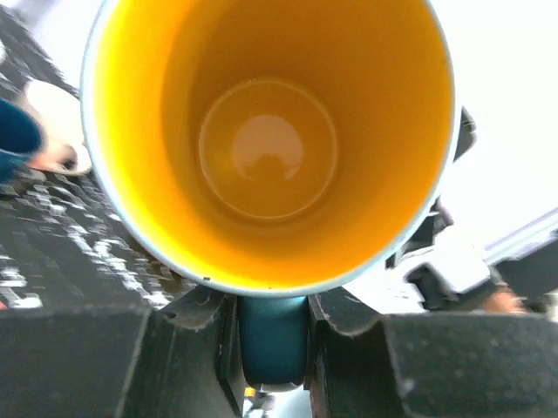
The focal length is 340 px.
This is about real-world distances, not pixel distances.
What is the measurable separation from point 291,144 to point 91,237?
434 mm

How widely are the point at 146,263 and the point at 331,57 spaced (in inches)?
19.86

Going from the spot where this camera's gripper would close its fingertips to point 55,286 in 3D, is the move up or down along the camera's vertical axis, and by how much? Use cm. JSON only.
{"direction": "down", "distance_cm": 6.8}

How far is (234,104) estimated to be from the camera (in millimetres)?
146

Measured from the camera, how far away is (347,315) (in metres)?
0.077

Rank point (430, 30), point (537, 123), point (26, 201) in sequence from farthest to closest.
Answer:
point (537, 123) > point (26, 201) > point (430, 30)

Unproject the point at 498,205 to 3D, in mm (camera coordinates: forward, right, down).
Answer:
(756, 489, -14)

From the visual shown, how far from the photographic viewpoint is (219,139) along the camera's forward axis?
0.147 meters

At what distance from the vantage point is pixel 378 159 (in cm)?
11.5

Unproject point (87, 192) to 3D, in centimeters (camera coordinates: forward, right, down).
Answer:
(53.3, -30.4, -3.2)

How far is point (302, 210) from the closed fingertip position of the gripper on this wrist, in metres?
0.024

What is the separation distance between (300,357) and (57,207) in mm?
482

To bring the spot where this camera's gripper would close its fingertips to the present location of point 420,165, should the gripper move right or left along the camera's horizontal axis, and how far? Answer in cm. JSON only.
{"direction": "right", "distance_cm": 4.0}

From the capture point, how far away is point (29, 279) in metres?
0.373

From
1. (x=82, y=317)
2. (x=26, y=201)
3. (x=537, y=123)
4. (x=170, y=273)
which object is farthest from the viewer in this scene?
(x=537, y=123)

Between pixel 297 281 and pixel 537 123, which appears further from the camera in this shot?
pixel 537 123

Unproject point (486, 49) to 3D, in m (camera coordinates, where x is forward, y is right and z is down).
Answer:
(0.634, 0.388, -0.308)

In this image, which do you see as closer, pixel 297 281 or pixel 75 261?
pixel 297 281

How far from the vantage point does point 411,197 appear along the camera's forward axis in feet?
0.291

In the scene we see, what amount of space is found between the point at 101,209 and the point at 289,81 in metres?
0.486

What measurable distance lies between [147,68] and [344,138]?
3.20 inches

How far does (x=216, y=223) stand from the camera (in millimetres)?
123

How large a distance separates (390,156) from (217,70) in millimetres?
70

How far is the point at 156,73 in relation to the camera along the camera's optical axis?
98mm

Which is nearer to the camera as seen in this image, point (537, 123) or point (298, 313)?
point (298, 313)

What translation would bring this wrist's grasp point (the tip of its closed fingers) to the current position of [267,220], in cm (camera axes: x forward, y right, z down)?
(0.3, -0.4, -1.5)

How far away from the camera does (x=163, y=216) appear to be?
0.306 feet
